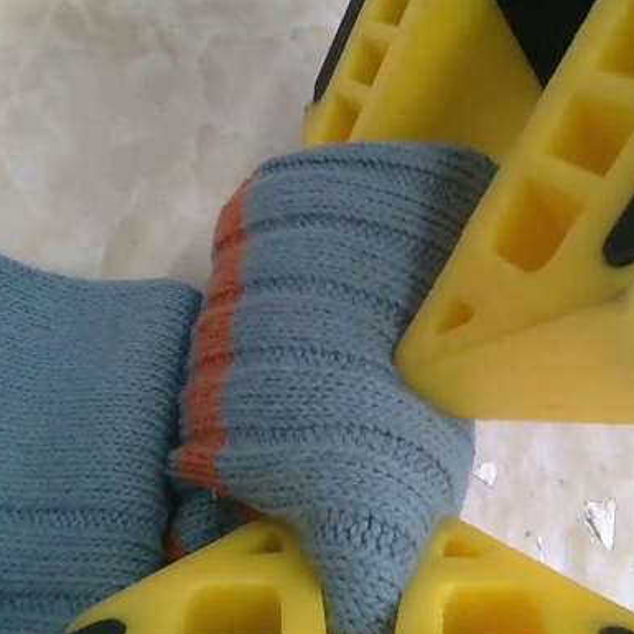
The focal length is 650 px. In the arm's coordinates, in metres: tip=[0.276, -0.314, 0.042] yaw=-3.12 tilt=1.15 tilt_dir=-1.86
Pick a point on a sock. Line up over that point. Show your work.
Sock: at (305, 428)
Where the gripper would land: (360, 554)
Gap right in the picture ≈ -0.020 m
Gap up in the picture ≈ 0.009 m
Picture right, in the arm's axes = (cos(yaw), sin(yaw)) = (cos(-3.12), sin(-3.12)) = (-1.000, -0.022)
Picture up, in the arm's axes = (-sin(yaw), cos(yaw)) = (0.022, -1.000)
Move = gap right × picture right + gap up × picture up = -0.020 × (-1.000, -0.022) + 0.009 × (0.022, -1.000) = (0.020, -0.009) m
Target = tip + move = (0.276, -0.314) + (0.020, -0.009) = (0.296, -0.323) m
Length of the move = √(0.020² + (-0.009)²) = 0.022 m
Already lined up (within 0.02 m)? 0.022 ≥ 0.02, so no
